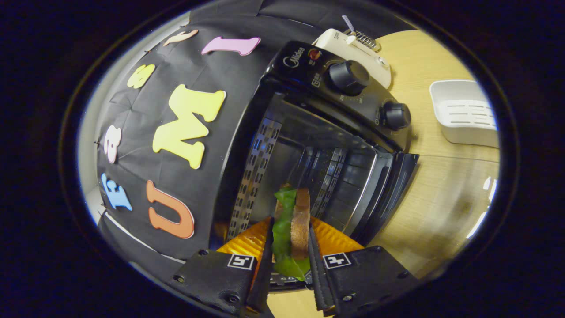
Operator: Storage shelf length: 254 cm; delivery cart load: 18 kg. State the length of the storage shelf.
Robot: 254 cm
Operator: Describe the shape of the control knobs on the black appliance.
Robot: The knobs are round.
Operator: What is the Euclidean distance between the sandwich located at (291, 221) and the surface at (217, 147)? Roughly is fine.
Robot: 48 cm.
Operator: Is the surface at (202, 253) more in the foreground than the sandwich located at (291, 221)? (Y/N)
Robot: Y.
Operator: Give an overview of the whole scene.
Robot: A gripper with two jaws holds a piece of food with a green leafy layer in front of an open black toaster oven. To the left, colorful cut-out letters sit on a black surface, and to the right a white slotted basket rests on a light wooden tabletop.
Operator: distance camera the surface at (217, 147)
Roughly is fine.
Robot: 50 cm.
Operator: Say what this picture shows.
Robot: It is a wide-angle view of a gripper holding a food item with a green leaf at an open toaster oven, with colorful letters on a dark surface nearby.
